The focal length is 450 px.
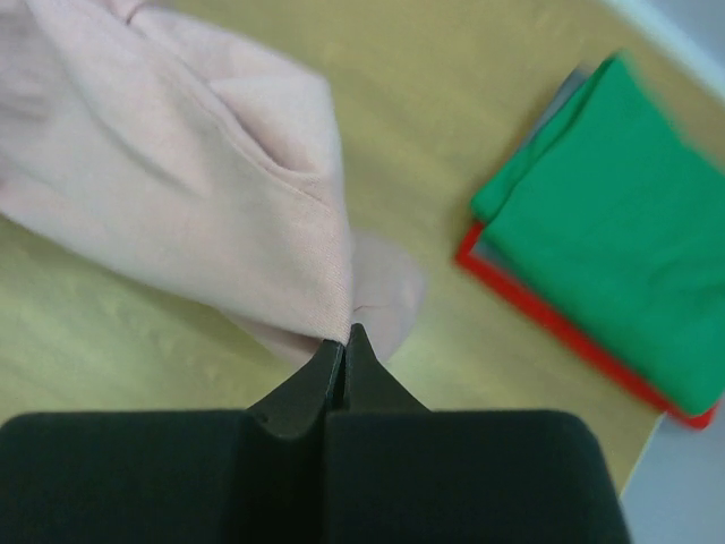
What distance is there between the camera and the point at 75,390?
33.2 centimetres

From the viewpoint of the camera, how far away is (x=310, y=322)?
14.3cm

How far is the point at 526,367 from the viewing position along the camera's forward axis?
39.7cm

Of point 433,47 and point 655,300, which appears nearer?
point 655,300

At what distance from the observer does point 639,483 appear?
1.328 feet

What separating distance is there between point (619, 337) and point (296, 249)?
12.02 inches

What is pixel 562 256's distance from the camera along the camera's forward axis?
350 mm

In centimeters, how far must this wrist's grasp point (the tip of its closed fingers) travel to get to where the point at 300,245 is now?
3.5

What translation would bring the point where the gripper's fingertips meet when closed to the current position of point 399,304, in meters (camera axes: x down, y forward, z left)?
(0.005, 0.214, -0.033)

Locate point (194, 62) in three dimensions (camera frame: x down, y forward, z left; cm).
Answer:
(-10.0, 20.9, 8.1)

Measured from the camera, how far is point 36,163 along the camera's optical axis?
206 mm

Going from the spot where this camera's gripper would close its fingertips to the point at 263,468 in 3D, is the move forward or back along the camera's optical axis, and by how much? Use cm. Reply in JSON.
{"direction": "back", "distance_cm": 10.5}

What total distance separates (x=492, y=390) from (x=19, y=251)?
0.397m

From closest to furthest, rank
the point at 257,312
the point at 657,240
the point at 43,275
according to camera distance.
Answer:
the point at 257,312 → the point at 43,275 → the point at 657,240

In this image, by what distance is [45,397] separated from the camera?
32.8 cm

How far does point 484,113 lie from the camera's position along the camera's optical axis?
0.416 metres

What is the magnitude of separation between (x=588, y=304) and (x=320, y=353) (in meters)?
0.299

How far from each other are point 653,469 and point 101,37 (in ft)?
1.720

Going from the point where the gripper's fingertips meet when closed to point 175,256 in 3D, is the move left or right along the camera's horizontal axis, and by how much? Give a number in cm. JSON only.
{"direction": "left", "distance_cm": 8.9}

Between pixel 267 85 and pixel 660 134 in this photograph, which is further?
pixel 660 134

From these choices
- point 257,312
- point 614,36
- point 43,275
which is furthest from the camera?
point 614,36

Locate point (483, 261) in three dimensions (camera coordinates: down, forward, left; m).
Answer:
(-0.011, 0.369, -0.097)

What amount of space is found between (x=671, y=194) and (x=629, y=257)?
0.074 m

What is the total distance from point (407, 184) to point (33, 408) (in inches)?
13.48

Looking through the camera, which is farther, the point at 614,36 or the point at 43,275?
the point at 614,36

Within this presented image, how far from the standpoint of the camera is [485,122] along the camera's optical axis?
0.415 metres

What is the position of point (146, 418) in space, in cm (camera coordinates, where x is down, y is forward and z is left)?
(1.1, 3.4, 1.7)
